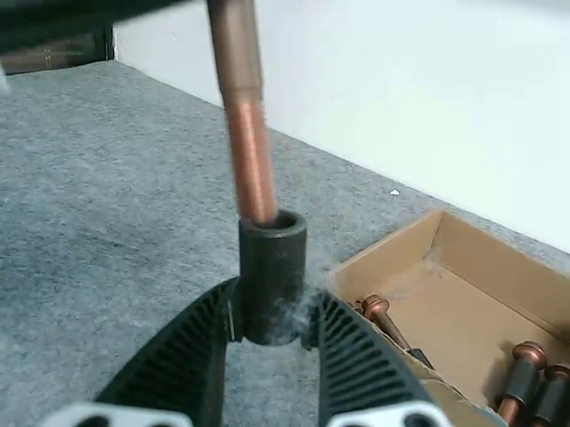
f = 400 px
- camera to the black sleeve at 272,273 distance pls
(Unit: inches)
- 4.1 inches
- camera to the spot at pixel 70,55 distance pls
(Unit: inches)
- 27.0 inches
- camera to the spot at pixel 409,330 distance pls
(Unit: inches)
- 11.4 inches
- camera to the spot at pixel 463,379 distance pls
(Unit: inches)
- 10.3 inches
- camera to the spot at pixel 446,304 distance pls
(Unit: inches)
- 12.5 inches
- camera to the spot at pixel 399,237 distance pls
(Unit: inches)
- 12.0 inches
